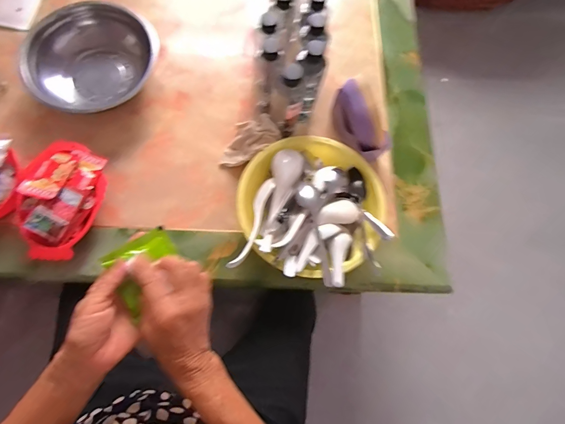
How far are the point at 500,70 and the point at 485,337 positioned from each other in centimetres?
107.2

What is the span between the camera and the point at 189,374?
13.18 inches

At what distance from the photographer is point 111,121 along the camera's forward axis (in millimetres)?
673

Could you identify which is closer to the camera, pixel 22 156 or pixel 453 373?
pixel 22 156

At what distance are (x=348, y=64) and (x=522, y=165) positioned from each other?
1.104m

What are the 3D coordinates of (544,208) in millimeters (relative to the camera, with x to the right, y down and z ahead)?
(1013, -14, 1440)

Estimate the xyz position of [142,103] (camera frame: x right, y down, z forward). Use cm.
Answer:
(-30.0, -23.1, 68.9)

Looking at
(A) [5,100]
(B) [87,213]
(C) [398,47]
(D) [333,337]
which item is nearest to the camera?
(B) [87,213]

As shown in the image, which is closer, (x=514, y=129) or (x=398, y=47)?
(x=398, y=47)

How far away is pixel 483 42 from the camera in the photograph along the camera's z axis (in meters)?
1.465

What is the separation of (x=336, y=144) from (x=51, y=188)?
515mm

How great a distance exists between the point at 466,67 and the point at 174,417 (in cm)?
165.9

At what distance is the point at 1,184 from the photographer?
22.34 inches

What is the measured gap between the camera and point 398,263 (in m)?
0.657

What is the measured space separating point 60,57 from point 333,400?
3.851ft

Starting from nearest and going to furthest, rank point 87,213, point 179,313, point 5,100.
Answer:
point 179,313 → point 87,213 → point 5,100

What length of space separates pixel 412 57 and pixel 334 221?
1.546ft

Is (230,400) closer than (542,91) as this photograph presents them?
Yes

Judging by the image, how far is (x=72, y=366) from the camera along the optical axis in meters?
0.314

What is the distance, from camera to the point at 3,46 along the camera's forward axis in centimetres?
71.2

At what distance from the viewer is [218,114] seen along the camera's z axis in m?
0.695

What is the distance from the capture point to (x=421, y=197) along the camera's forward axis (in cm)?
68.8

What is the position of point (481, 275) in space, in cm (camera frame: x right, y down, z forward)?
(79.6, 25.7, 146.5)
